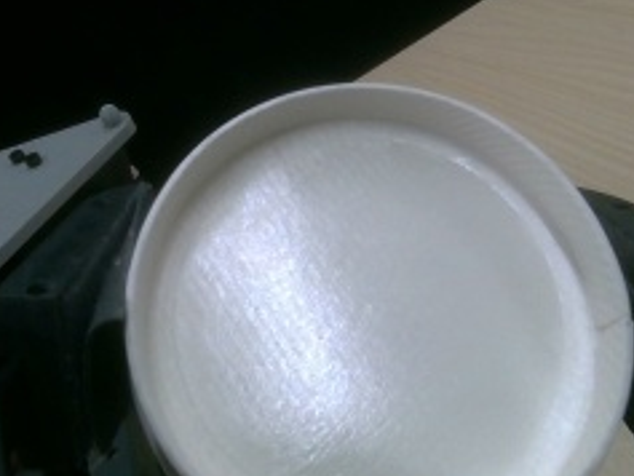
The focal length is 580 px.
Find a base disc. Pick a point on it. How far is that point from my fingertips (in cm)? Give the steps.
Where the fingertips would meet: pixel (341, 212), depth ≈ 11.2 cm
Base disc: pixel (378, 300), depth ≈ 7.6 cm
Forward = object depth − fingertip depth = 7.6 − 11.2 = -3.6 cm
Right of the fingertips ≈ 0.2 cm
Down from the fingertips ≈ 0.9 cm
Distance = √(forward² + right² + down²) = √((-3.6)² + 0.2² + 0.9²) = 3.7 cm
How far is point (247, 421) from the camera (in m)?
0.068
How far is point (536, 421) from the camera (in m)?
0.069
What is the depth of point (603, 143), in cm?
33.7
